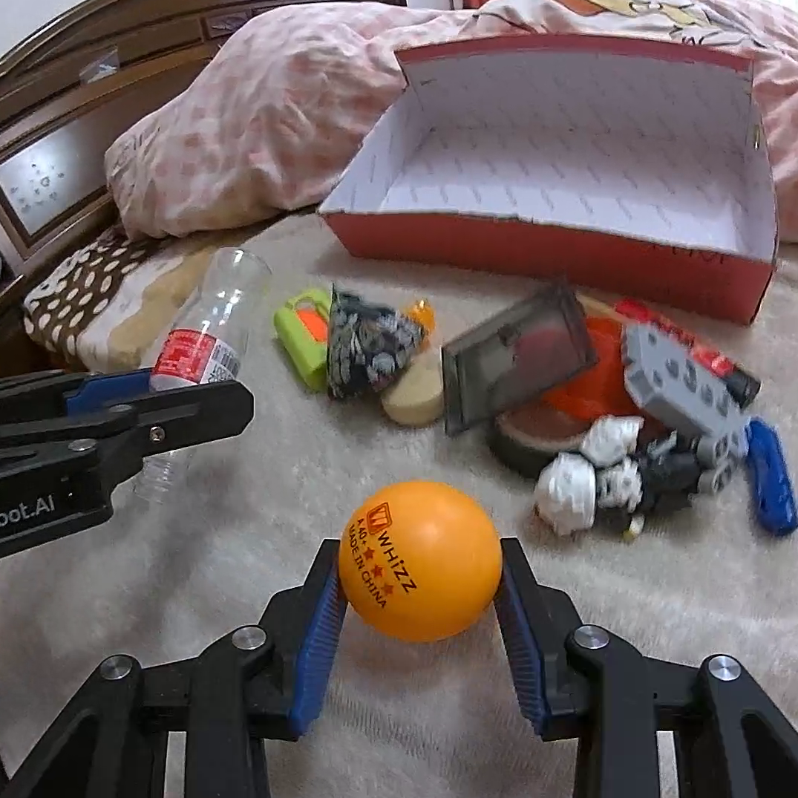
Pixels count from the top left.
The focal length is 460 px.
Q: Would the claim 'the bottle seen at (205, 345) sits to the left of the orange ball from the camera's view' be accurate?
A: Yes.
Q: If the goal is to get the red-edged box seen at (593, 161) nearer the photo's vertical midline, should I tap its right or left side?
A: Right.
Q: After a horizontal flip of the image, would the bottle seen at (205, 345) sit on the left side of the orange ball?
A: No.
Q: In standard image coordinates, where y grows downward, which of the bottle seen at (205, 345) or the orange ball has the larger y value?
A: The orange ball.
